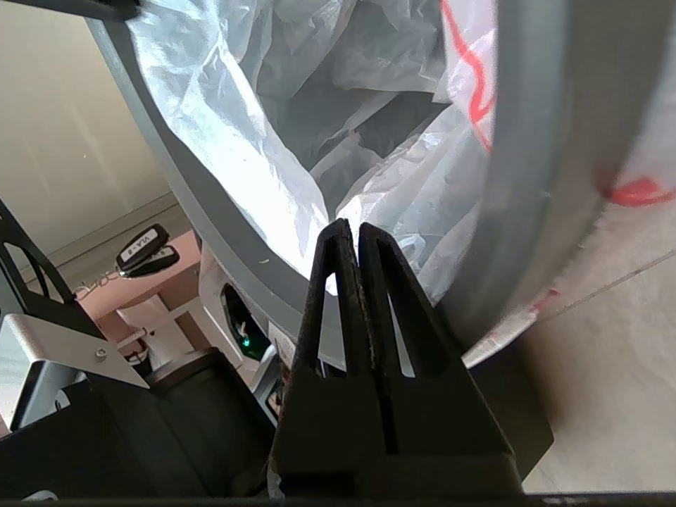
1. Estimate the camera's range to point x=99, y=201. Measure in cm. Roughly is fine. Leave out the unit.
116
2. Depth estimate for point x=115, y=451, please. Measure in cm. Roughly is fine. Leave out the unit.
35
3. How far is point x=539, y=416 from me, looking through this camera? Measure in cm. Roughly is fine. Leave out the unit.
56
